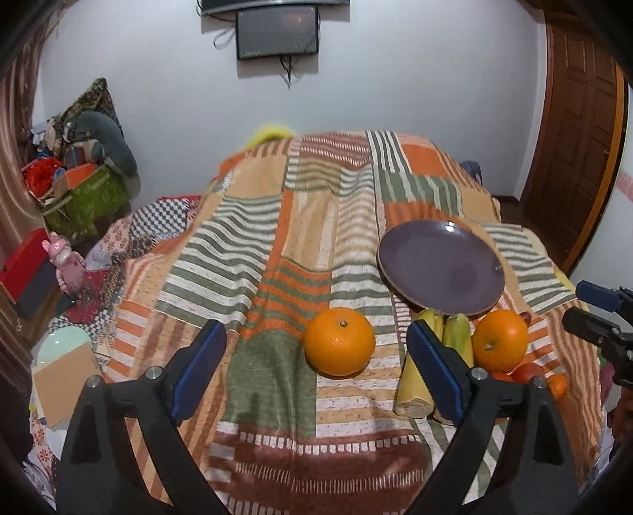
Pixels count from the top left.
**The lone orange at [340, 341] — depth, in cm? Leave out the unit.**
19.6

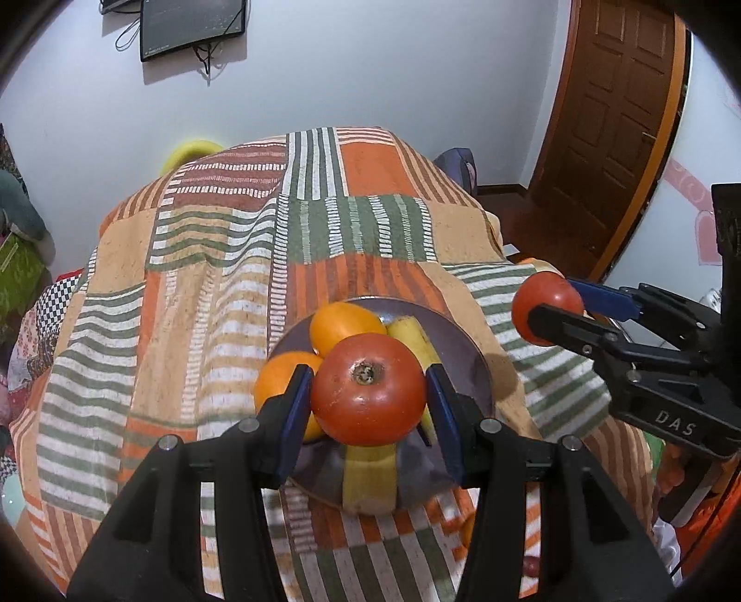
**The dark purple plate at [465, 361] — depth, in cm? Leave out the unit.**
23.5

